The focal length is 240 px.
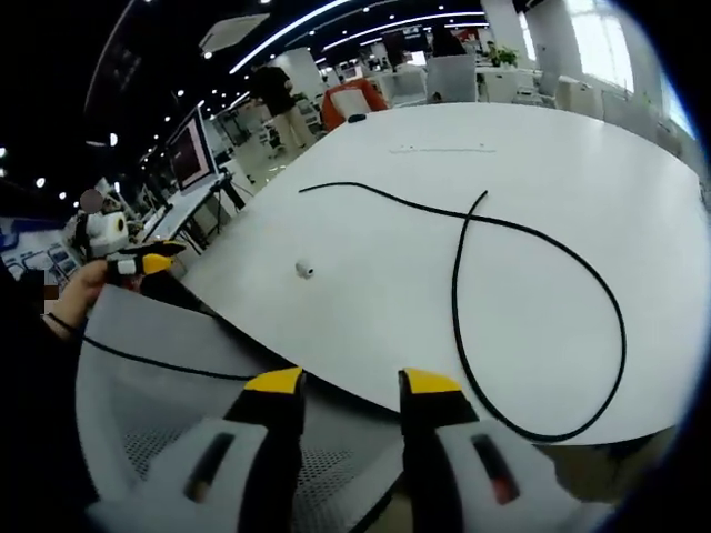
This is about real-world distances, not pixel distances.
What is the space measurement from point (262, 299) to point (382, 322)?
22.0cm

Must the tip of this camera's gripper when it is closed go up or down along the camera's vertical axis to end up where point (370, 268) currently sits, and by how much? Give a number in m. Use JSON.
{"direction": "up", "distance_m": 0.063}

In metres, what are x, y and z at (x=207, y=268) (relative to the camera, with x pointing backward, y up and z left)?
(-0.549, 0.003, 0.403)

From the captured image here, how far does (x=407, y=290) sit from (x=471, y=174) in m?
0.299

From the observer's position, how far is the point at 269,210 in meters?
0.618

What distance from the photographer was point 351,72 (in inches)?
101.01

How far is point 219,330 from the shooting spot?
36.3cm

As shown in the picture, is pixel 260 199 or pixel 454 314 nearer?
pixel 454 314

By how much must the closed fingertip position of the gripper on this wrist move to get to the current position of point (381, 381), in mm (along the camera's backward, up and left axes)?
(-103, -57, -24)

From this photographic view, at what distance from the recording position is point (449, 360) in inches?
8.53

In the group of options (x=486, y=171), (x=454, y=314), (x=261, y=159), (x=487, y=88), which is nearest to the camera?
(x=454, y=314)

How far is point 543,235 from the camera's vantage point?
257mm

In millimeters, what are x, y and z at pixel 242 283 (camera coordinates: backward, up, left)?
(-434, -29, 226)

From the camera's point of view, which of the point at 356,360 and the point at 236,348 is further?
the point at 236,348

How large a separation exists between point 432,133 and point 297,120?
2.825m

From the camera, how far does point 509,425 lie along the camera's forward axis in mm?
146

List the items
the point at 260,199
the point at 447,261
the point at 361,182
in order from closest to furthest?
the point at 447,261 → the point at 361,182 → the point at 260,199

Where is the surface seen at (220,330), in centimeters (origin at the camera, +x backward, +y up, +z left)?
(-36.4, -11.0, 24.3)

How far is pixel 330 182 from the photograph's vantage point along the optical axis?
587mm

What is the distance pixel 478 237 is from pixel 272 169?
447.5cm

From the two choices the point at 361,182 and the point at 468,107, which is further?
the point at 468,107

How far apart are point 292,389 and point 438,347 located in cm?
18.9

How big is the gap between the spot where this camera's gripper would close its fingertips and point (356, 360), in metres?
0.136

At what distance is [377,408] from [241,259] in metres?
0.434

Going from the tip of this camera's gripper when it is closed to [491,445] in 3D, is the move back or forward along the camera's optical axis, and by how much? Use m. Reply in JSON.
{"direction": "back", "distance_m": 0.082}

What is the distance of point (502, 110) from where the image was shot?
62.7cm

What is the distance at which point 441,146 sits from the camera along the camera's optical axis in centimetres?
53.2
